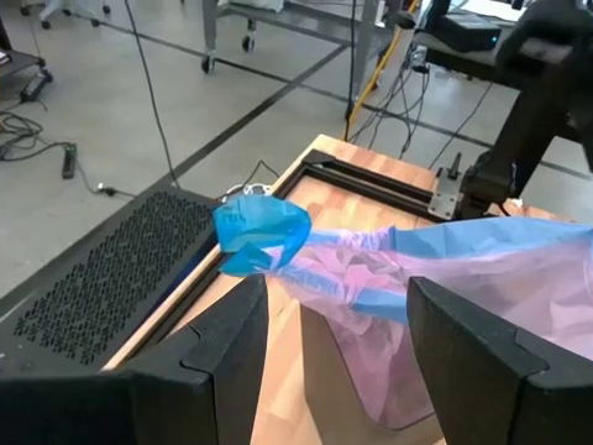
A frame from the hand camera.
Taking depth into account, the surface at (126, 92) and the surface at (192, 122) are 59.7 cm apart.
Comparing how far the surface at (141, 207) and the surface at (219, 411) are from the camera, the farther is the surface at (141, 207).
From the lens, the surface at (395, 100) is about 296.7 cm away.
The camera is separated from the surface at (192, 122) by 253.4 cm.
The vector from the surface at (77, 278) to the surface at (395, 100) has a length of 262.2 cm.
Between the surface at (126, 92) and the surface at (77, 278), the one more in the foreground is the surface at (77, 278).
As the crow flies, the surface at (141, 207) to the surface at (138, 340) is 57.9 cm.
